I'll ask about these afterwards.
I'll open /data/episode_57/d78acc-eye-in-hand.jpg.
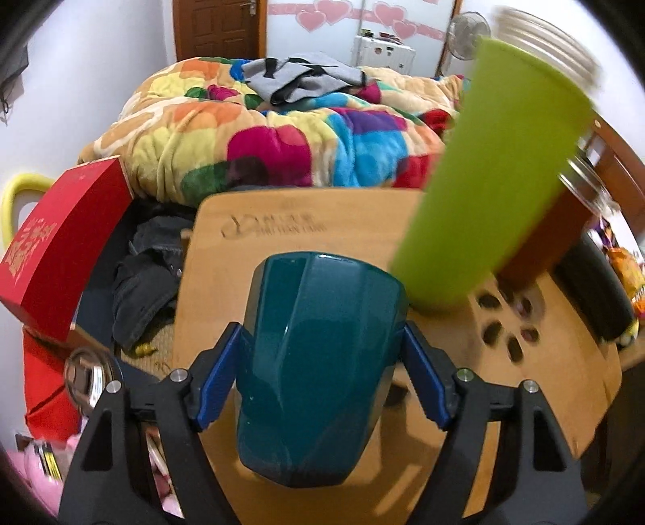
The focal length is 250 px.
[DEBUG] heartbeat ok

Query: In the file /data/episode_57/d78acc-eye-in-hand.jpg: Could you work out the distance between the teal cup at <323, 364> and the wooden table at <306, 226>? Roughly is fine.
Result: 0.14 meters.
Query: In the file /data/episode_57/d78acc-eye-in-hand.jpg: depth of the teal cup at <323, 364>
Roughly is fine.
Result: 0.08 meters.
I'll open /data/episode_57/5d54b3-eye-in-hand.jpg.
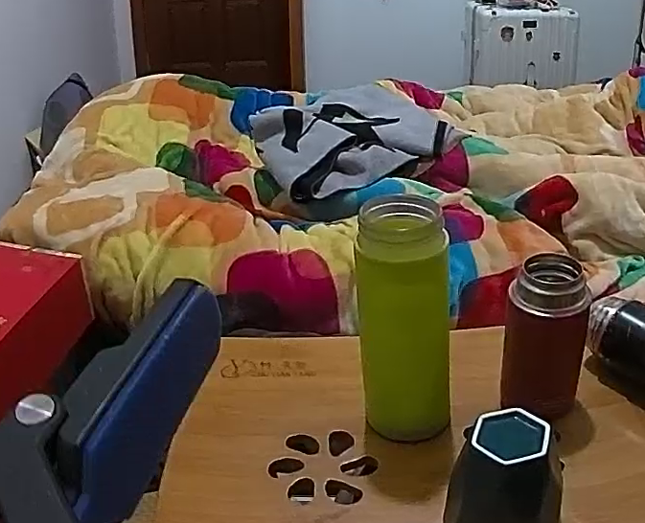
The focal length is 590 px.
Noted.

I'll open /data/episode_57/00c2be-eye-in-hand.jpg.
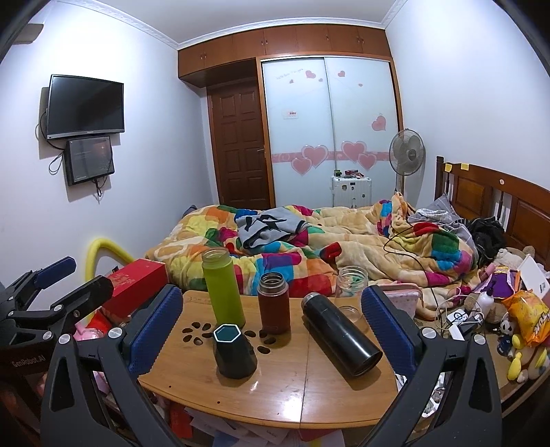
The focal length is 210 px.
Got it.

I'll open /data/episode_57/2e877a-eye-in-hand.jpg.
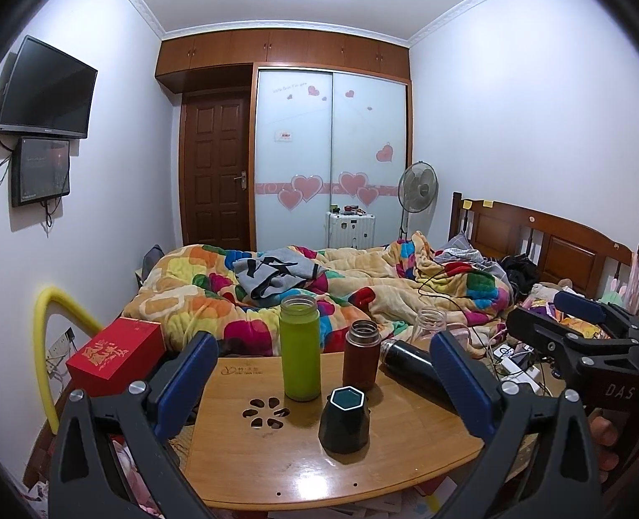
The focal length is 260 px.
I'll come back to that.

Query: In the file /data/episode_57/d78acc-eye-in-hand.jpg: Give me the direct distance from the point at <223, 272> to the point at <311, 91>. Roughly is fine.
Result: 0.53 meters.
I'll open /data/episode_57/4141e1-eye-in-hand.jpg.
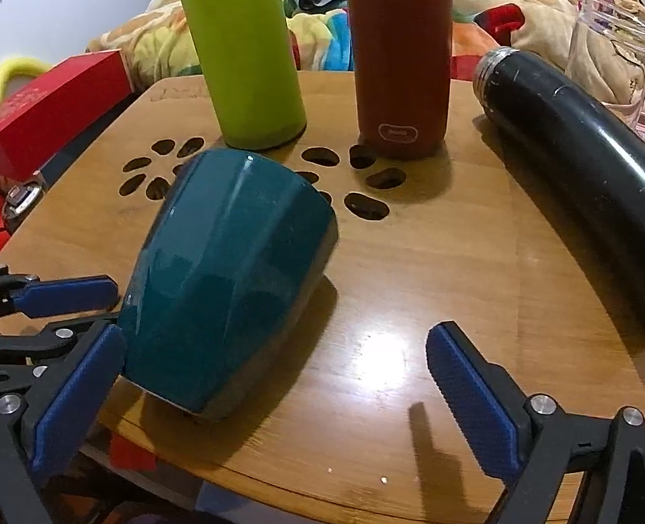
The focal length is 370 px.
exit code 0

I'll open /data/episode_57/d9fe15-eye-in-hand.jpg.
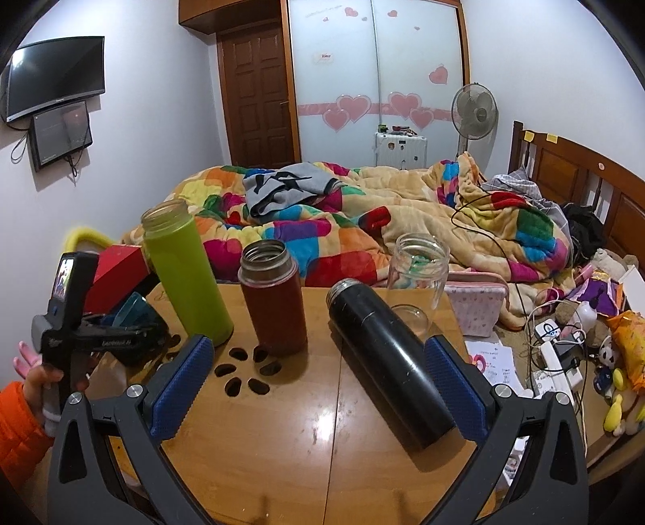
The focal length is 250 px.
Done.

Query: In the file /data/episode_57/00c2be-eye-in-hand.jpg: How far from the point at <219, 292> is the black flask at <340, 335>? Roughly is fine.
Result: 0.24 meters.
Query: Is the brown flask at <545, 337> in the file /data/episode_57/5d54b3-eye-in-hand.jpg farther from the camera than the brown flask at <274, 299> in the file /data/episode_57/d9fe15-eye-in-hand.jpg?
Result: Yes.
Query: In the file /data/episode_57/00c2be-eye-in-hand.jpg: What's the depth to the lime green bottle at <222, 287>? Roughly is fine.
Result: 0.39 meters.
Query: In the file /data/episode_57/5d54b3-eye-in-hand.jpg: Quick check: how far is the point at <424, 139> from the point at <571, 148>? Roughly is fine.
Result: 0.33 meters.
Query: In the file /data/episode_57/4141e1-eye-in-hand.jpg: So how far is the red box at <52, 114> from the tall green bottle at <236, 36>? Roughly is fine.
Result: 0.43 meters.
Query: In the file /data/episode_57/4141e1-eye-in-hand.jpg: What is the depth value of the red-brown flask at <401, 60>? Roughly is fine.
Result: 0.18 meters.
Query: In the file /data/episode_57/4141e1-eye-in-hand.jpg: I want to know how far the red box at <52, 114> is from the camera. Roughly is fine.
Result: 0.42 meters.
